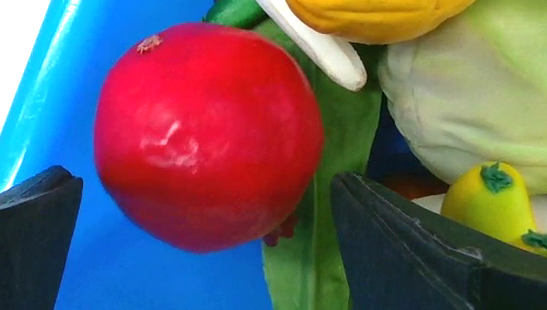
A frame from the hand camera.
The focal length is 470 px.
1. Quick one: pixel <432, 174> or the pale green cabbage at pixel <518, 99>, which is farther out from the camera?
pixel <432, 174>
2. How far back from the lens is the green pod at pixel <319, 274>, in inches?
7.3 in
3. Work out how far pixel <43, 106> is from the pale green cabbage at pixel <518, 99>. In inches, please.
5.4 in
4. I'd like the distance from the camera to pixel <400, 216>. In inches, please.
4.1 in
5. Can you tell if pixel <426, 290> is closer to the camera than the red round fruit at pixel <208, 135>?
yep
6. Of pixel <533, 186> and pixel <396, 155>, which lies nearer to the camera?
pixel <533, 186>
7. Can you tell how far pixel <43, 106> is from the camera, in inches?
5.1 in
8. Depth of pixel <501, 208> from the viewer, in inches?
5.1 in
